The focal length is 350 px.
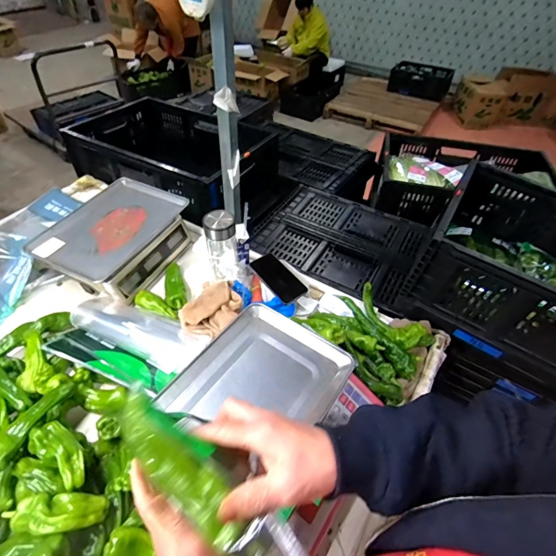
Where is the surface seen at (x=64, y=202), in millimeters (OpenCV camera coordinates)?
(-651, -231, 1067)

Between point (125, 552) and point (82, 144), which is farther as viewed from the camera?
point (82, 144)

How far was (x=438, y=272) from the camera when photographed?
71.4 centimetres

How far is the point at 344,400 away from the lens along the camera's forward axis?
24.24 inches

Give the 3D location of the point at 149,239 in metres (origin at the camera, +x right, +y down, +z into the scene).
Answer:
(-0.313, -0.095, 0.851)

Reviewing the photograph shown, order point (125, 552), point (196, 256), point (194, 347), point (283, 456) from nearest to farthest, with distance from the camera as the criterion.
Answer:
point (283, 456)
point (125, 552)
point (194, 347)
point (196, 256)

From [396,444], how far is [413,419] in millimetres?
34

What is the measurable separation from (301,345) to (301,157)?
3.134 feet

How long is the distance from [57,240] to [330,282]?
0.654 m

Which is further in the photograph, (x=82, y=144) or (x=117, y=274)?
(x=82, y=144)

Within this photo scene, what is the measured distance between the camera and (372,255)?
983 mm

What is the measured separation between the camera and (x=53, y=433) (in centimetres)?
53.9

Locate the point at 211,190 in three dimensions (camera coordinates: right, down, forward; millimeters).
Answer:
(-179, -236, 938)

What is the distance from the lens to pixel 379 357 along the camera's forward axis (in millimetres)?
709

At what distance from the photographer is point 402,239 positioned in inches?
41.12

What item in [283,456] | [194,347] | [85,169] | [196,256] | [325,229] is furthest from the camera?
[85,169]

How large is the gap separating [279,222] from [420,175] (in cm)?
52.1

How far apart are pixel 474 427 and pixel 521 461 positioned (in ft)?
0.144

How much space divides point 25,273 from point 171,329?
1.287 ft

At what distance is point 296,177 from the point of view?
1262 mm

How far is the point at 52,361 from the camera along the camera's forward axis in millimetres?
678

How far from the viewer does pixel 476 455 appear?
32.6 cm
